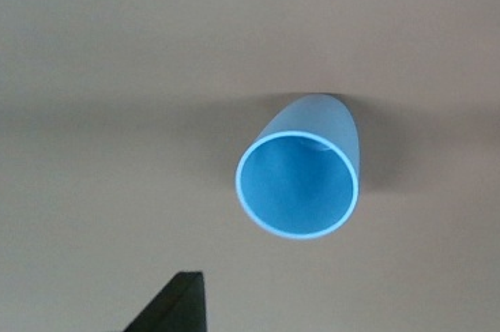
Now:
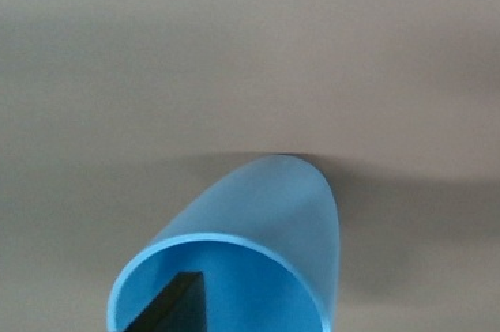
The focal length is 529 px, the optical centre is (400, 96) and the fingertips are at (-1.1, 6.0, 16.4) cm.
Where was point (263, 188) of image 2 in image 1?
[315, 113]
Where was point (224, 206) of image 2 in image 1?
[294, 120]
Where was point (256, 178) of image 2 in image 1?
[311, 105]
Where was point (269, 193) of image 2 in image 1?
[321, 112]
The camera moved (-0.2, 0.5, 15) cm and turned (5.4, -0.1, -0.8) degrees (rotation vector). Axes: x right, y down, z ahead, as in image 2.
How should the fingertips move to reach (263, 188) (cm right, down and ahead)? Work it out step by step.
In image 1: (315, 113)
Lens distortion: small
With the camera's turn undone = (315, 113) rotated by (-5.4, 0.1, 0.8) degrees = (315, 162)
Shift in x = 315 - 263 = 52 px
Pixels from centre = 315 - 400 = -85 px
Depth = (focal length * move right - pixels from centre * move ahead) / shift = (529 * (-0.2) - (-85) * 15) / 52 = (-105.8 - (-1275)) / 52 = 1169.2 / 52 = 22.5 cm
Right of the camera = (x - centre x) * depth / focal length = (263 - 400) * 22.5 / 529 = -5.8 cm
Down from the camera = (y - centre y) * depth / focal length = (188 - 96) * 22.5 / 529 = 3.9 cm
From the fingertips = (right, down, depth) - fingertips = (-5.8, 3.9, 22.5) - (-1.1, 6.0, 16.4) = (-4.7, -2.1, 6.1) cm
Between the fingers? no
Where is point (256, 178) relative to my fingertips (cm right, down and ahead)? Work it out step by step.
In image 1: (311, 105)
Lens distortion: small
With the camera's turn undone = (311, 105) rotated by (-5.4, 0.1, 0.8) degrees = (311, 154)
Shift in x = 311 - 256 = 55 px
Pixels from centre = 311 - 400 = -89 px
Depth = (focal length * move right - pixels from centre * move ahead) / shift = (529 * (-0.2) - (-89) * 15) / 55 = (-105.8 - (-1335)) / 55 = 1229.2 / 55 = 22.3 cm
Right of the camera = (x - centre x) * depth / focal length = (256 - 400) * 22.3 / 529 = -6.1 cm
Down from the camera = (y - centre y) * depth / focal length = (178 - 96) * 22.3 / 529 = 3.5 cm
From the fingertips = (right, down, depth) - fingertips = (-6.1, 3.5, 22.3) - (-1.1, 6.0, 16.4) = (-5.0, -2.5, 5.9) cm
Between the fingers? no
